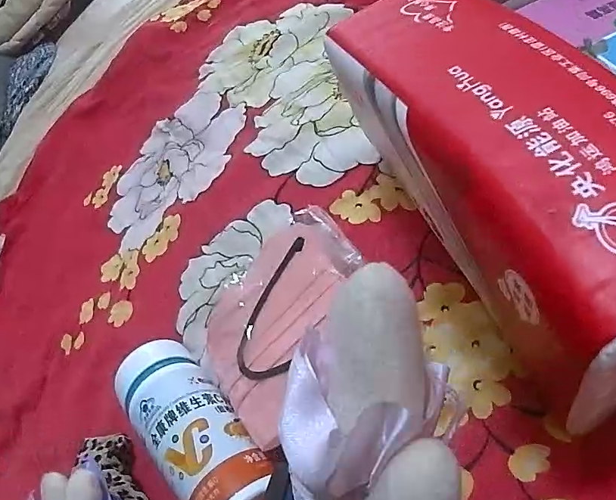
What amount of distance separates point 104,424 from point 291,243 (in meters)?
0.173

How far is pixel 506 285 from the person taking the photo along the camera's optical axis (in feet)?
0.390

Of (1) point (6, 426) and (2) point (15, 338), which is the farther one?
(2) point (15, 338)

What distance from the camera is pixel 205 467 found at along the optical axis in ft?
0.568

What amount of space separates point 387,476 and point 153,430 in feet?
0.501

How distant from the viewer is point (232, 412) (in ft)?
0.669

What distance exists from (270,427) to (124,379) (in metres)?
0.091

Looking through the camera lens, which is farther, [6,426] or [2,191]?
[2,191]

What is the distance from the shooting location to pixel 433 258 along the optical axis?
0.674 feet

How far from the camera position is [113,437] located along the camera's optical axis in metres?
0.234

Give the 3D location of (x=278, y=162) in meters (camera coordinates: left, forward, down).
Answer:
(0.019, 0.293, -0.056)

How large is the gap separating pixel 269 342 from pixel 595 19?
0.901 ft

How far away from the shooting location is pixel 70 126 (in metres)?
0.576

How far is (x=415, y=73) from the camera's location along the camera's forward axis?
0.150m

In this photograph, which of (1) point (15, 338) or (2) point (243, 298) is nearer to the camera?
(2) point (243, 298)

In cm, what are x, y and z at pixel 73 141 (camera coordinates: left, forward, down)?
(31.0, 55.6, -15.8)

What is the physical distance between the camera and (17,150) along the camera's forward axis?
83.0 centimetres
